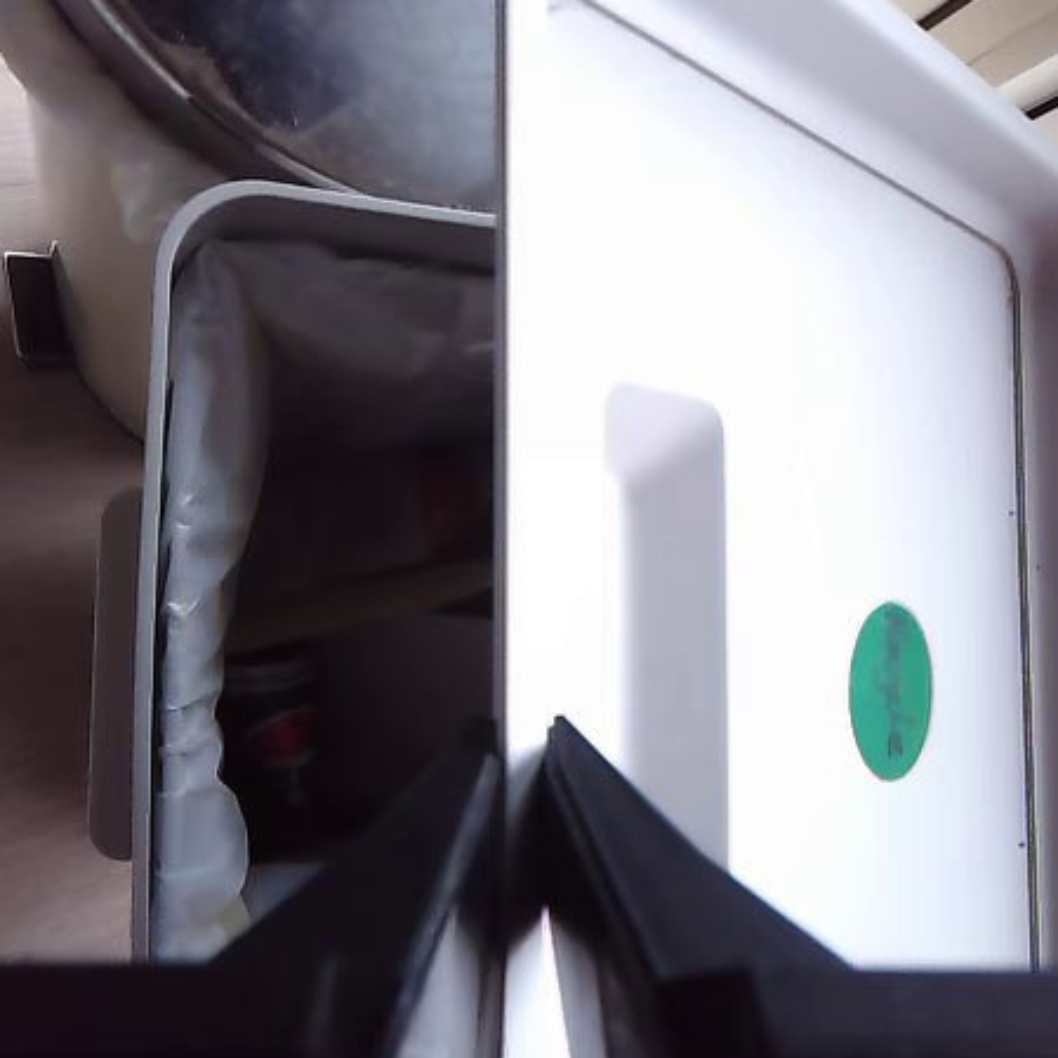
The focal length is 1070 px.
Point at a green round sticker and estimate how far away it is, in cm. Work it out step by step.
Pixel: (894, 668)
Edge pixels: (890, 604), (890, 781)
Apparent size = 781 - 604 = 177 px
Real size ~ 3.4 cm
Distance = focal length * real size / apparent size = 1070 * 3.4 / 177 = 20.6 cm
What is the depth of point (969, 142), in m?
0.217
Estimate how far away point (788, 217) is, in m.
0.193
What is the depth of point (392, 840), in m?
0.097
